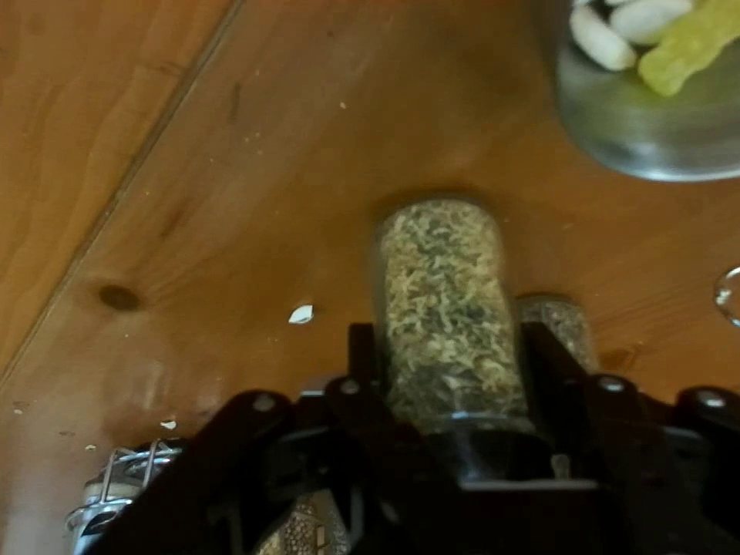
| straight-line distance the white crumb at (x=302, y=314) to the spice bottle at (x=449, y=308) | 4.0 inches |
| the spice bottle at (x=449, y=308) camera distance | 5.9 inches |
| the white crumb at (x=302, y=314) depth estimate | 9.4 inches |
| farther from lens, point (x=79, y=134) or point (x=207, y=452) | Point (x=79, y=134) |
